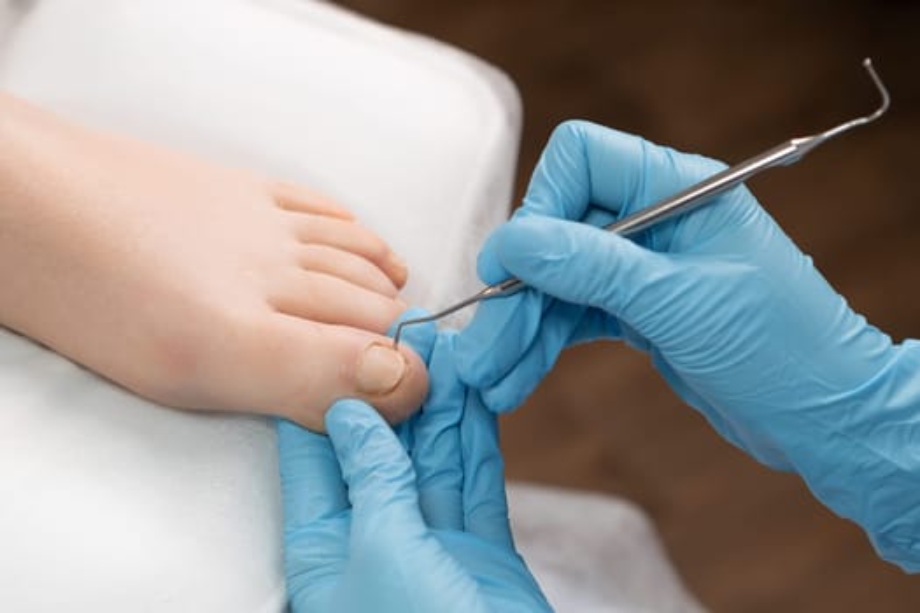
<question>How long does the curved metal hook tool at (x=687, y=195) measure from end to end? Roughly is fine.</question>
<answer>6 inches.</answer>
